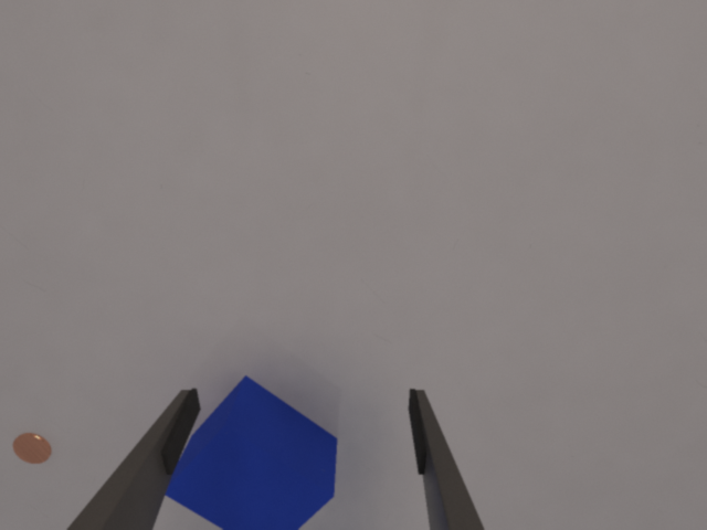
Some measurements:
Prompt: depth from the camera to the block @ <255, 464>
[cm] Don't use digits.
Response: twenty-three centimetres

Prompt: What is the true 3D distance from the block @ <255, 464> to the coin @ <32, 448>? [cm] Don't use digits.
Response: sixteen centimetres

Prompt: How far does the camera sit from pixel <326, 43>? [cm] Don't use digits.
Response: twenty-one centimetres

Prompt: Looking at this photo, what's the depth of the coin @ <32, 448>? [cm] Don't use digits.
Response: twenty-eight centimetres

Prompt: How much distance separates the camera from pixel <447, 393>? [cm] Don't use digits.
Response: twenty-seven centimetres

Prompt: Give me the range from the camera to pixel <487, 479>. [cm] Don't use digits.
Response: twenty-nine centimetres

